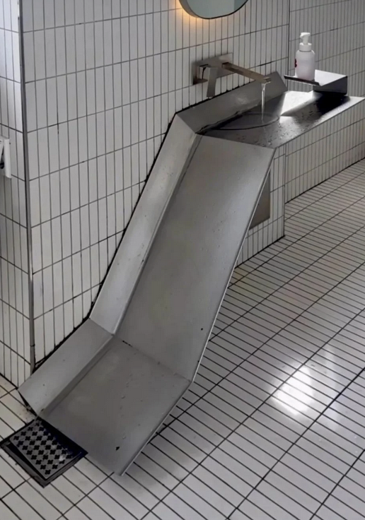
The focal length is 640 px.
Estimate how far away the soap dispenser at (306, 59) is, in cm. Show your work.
Opposite edges: (305, 32), (305, 80)
True size ~ 16.8 cm
Size in pixels = 80 - 32 = 48 px
Distance = focal length * true size / size in pixels = 640 * 16.8 / 48 = 224.0 cm
